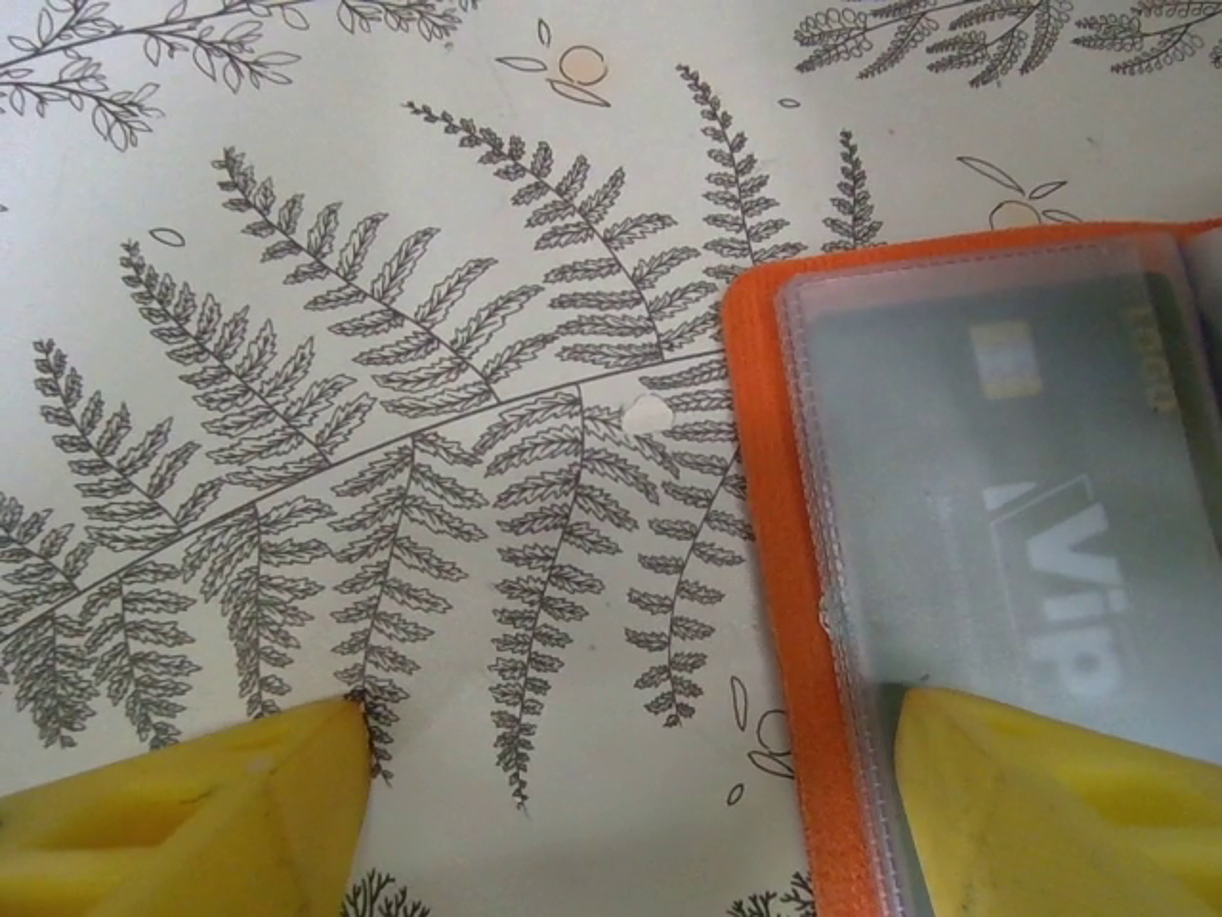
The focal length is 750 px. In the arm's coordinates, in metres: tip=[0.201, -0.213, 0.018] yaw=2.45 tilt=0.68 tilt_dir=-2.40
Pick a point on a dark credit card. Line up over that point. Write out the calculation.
Dark credit card: pixel (1030, 478)
Going straight down, the gripper lands at: (626, 726)
Gap right in the image ≈ 0.056 m
Gap up in the image ≈ 0.032 m
Image right, in the arm's axes = (cos(yaw), sin(yaw)) = (cos(2.45), sin(2.45)) = (-0.770, 0.638)
Image up, in the arm's axes = (-sin(yaw), cos(yaw)) = (-0.638, -0.770)
Move = gap right × image right + gap up × image up = 0.056 × (-0.770, 0.638) + 0.032 × (-0.638, -0.770) = (-0.064, 0.011) m
Goal = tip + move = (0.201, -0.213) + (-0.064, 0.011) = (0.137, -0.202) m
Distance to move = √((-0.064)² + 0.011²) = 0.065 m
Lined up already (within 0.02 m)? 0.065 ≥ 0.02, so no
